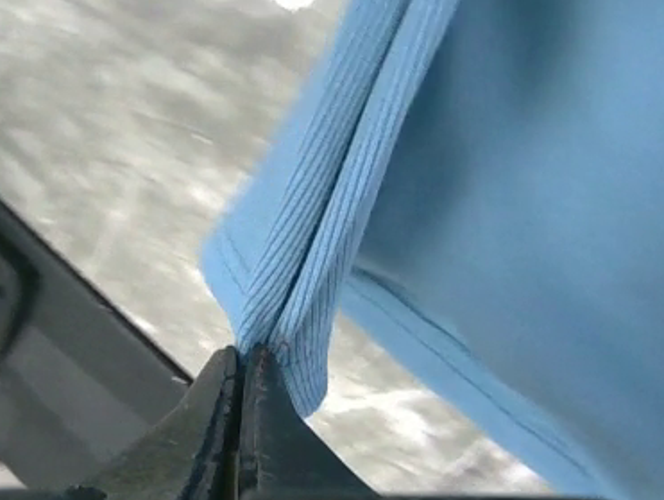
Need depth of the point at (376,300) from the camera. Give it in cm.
about 20.5 cm

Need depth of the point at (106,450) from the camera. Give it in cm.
about 28.5 cm

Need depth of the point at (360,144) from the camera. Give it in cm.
about 12.6 cm

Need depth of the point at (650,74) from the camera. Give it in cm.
about 15.7 cm

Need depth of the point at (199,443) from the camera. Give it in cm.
about 9.1 cm

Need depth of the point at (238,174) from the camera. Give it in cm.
about 22.2 cm

